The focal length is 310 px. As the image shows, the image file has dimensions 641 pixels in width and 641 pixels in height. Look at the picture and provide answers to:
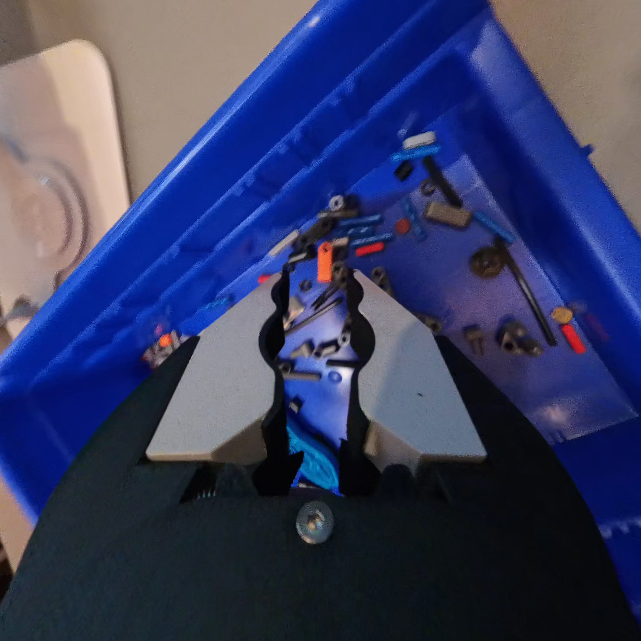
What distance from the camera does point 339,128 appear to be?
120mm

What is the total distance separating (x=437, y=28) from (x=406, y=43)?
0.041 ft

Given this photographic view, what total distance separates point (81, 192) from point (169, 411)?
0.25m

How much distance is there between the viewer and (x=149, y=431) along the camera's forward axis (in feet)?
0.22

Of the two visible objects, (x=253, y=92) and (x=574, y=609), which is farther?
(x=253, y=92)

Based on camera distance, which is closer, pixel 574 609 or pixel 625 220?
pixel 574 609

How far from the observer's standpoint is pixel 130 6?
19.2 cm

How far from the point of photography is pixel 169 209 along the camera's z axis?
0.11 meters

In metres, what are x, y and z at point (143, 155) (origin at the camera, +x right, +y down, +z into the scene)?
(-0.127, -0.117, 0.214)

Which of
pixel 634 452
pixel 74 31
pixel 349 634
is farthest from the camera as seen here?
pixel 74 31

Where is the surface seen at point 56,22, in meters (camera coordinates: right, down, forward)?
(-0.189, -0.213, 0.209)

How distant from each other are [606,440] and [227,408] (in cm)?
19.2

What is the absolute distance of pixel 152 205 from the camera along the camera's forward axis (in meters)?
0.10

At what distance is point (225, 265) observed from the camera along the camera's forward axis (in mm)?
178

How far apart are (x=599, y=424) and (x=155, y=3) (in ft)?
1.18

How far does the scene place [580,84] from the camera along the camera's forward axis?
0.14 metres

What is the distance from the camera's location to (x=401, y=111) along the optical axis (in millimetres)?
130

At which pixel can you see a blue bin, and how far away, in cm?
(348, 96), 10.5 cm
